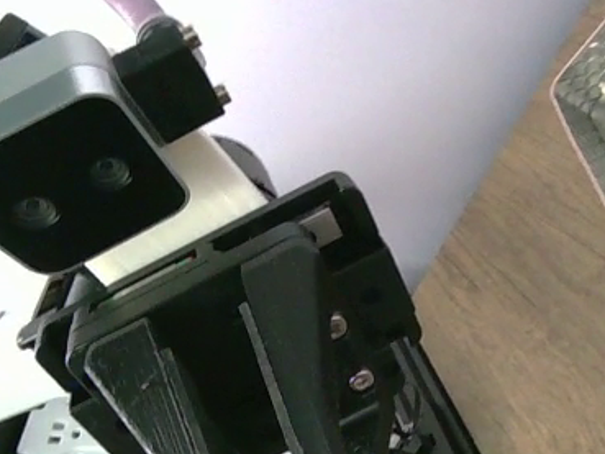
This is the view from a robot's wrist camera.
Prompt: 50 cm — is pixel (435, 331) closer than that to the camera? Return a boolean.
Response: False

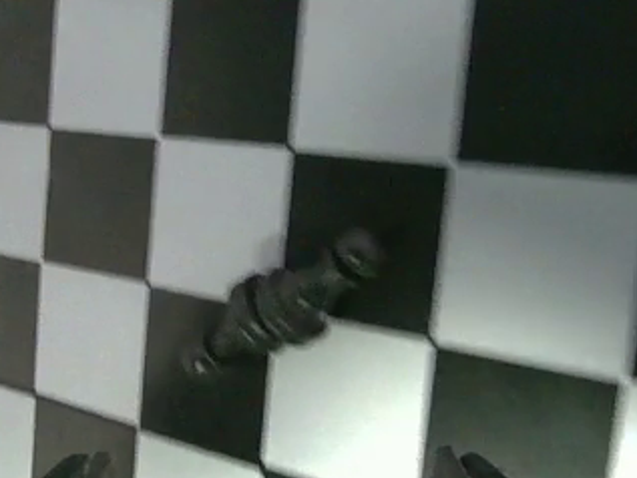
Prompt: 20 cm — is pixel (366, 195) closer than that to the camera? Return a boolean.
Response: True

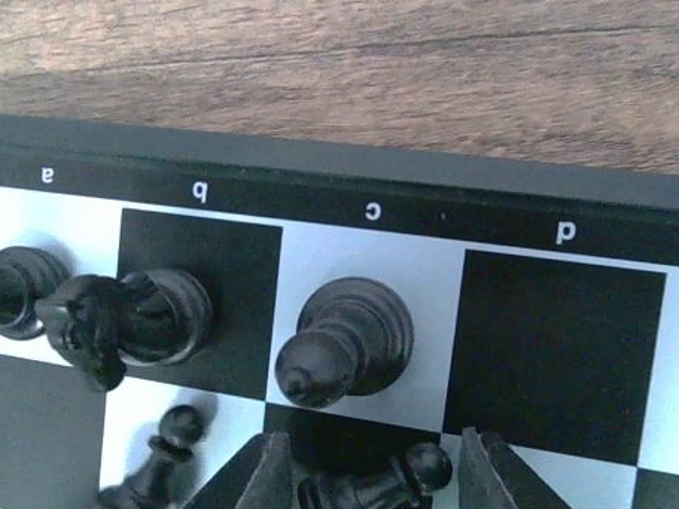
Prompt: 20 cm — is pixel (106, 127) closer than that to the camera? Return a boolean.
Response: True

